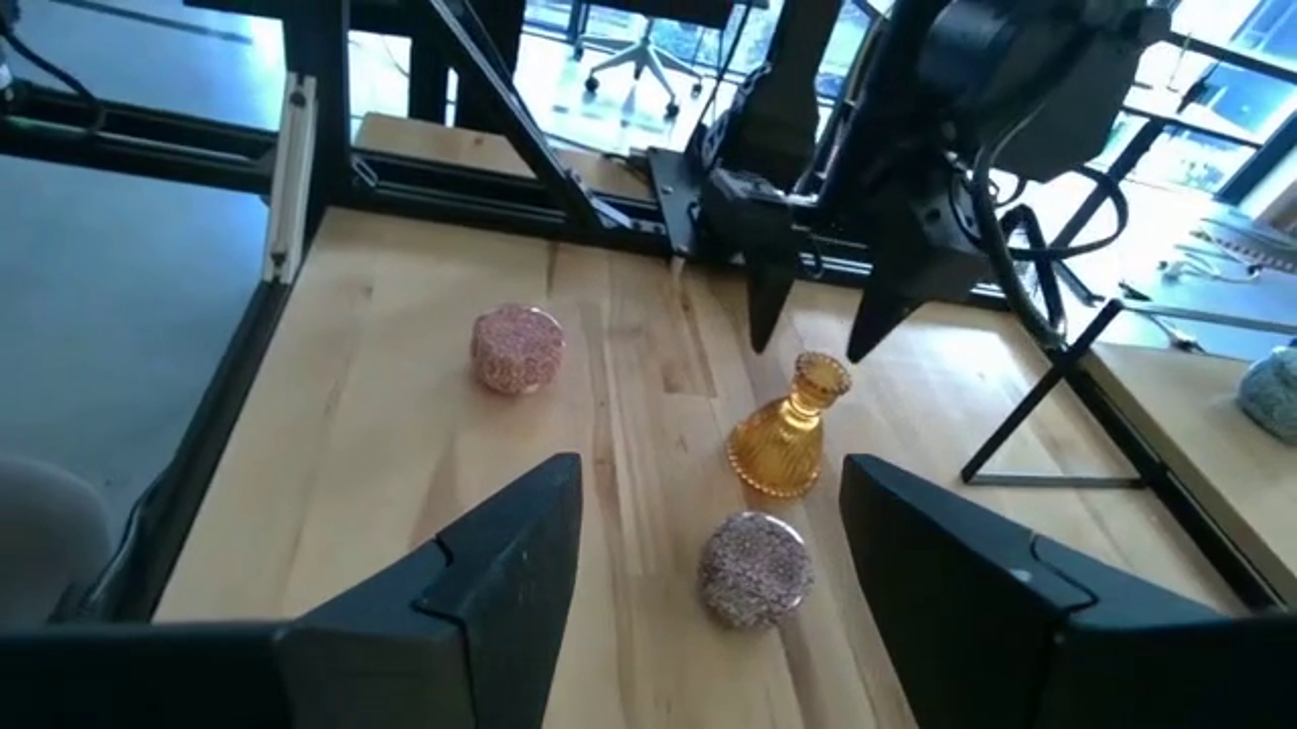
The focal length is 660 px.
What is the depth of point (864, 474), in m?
0.097
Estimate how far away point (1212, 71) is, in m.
3.700
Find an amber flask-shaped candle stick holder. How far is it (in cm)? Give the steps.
Location: (777, 438)
Opposite edges: (761, 491), (810, 352)
Size in the image = √((810 - 761)² + (491 - 352)²) = 147 px
Physical size ≈ 10.3 cm
Distance from the camera = focal length · physical size / size in the image = 660 · 10.3 / 147 = 46.2 cm
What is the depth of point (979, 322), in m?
0.716
